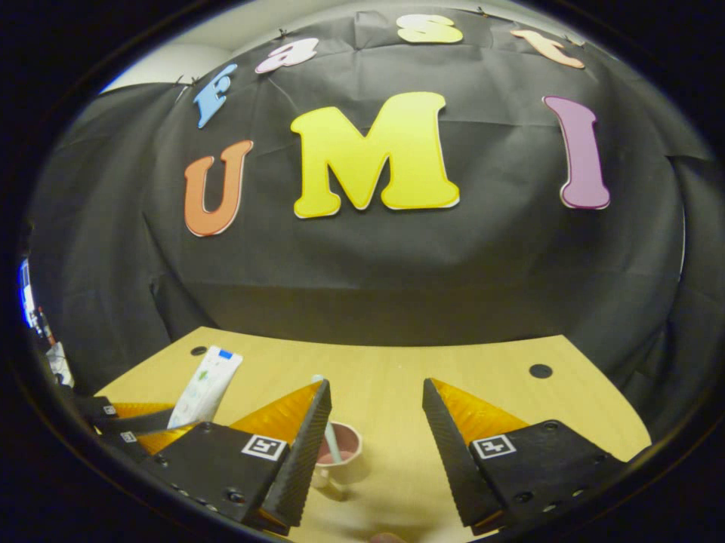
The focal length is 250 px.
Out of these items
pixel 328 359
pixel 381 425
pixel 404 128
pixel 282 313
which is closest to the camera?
pixel 381 425

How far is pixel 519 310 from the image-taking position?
0.443 meters

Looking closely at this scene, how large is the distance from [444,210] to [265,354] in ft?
1.783

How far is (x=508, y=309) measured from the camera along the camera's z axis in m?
0.449

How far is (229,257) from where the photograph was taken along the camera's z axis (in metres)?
0.579

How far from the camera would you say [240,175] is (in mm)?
541

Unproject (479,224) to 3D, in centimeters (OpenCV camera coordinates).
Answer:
(22.1, -10.4, 41.8)

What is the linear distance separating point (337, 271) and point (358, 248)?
0.073 meters

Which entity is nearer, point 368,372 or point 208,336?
point 368,372

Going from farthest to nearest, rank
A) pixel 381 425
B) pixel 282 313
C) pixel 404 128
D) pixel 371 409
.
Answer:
pixel 282 313, pixel 404 128, pixel 371 409, pixel 381 425

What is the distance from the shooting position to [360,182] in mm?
472

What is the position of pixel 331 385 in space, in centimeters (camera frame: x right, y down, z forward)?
(-6.1, 24.3, 40.8)

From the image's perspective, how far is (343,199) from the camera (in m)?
0.493

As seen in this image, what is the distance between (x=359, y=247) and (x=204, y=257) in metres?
0.474

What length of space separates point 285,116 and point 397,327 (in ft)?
2.202

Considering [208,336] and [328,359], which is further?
[208,336]

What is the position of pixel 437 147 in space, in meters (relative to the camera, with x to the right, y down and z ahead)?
(0.145, -0.284, 0.410)

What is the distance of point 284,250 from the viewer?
1.778 ft

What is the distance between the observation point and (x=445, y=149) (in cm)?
40.6

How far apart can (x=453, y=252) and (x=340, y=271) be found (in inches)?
9.31

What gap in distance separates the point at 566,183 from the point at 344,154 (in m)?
0.474

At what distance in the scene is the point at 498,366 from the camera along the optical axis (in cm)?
39.5

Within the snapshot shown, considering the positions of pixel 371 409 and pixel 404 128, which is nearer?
pixel 371 409
